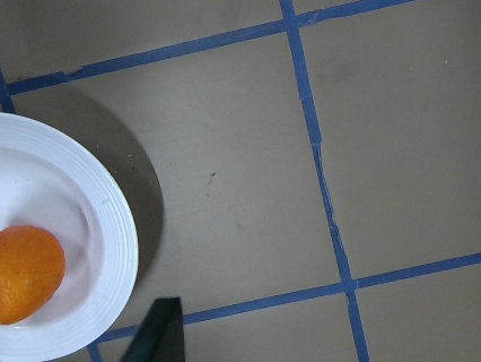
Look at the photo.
Along where the gripper points, the separation between its tips and the plate seen at [10, 170] is 11 in.
Along where the gripper points, the separation between its tips and the orange seen at [12, 272] is 9 in.
The left/right displacement of the orange seen at [12, 272] relative to the tool tip is 9 in left.
Measured sideways from the fingers, the position of the plate seen at [10, 170] is 10 in left.
